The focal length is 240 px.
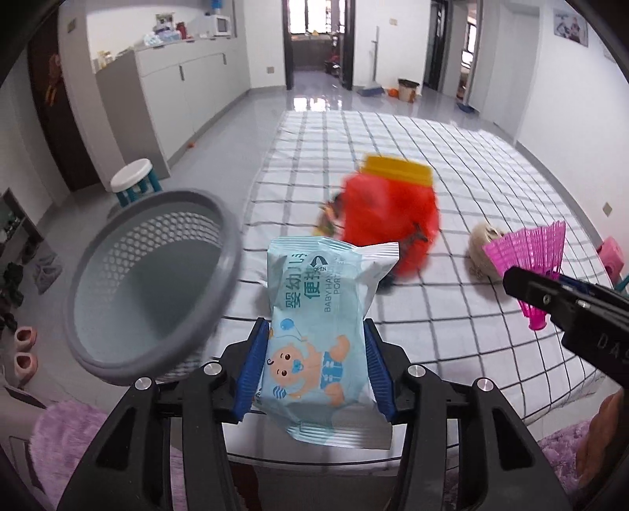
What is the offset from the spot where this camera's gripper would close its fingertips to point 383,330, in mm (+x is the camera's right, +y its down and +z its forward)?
(58, 22, 63)

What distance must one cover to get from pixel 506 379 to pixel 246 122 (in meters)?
2.124

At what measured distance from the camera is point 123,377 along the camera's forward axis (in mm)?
139

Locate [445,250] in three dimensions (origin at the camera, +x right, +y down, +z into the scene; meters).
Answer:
(0.148, -0.015, 0.247)

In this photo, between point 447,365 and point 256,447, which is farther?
point 447,365

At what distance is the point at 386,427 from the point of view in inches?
3.08

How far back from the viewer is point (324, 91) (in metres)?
2.383

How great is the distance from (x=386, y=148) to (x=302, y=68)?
4.692 meters

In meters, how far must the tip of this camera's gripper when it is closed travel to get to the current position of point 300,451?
0.099

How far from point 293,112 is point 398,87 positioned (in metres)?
2.739

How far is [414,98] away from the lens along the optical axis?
2.213m

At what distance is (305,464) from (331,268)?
14.3 cm

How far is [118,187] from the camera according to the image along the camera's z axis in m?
0.854

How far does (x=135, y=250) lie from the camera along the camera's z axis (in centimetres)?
31.4

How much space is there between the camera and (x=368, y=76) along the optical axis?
220.8 centimetres

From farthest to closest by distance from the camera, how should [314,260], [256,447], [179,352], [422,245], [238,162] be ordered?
[238,162] > [422,245] > [179,352] > [256,447] > [314,260]

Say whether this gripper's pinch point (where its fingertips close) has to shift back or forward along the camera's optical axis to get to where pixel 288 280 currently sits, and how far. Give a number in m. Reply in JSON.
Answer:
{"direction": "back", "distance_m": 0.021}

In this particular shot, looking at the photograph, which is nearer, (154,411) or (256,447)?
(154,411)

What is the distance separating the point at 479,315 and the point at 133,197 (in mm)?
1365

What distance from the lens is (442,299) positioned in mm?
209

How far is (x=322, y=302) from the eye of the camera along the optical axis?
9.8cm

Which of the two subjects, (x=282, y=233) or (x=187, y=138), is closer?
(x=282, y=233)

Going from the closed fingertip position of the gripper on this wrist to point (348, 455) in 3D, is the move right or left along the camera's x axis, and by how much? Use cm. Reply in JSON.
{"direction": "right", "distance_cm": 2.3}

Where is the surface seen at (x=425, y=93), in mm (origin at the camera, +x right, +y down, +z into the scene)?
(1747, -2695, 2830)

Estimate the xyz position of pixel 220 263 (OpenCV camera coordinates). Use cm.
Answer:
(-8.6, 0.0, 20.8)

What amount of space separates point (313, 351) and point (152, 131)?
1444 mm

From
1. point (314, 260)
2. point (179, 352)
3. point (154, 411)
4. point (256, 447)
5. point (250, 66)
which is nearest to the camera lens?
point (154, 411)
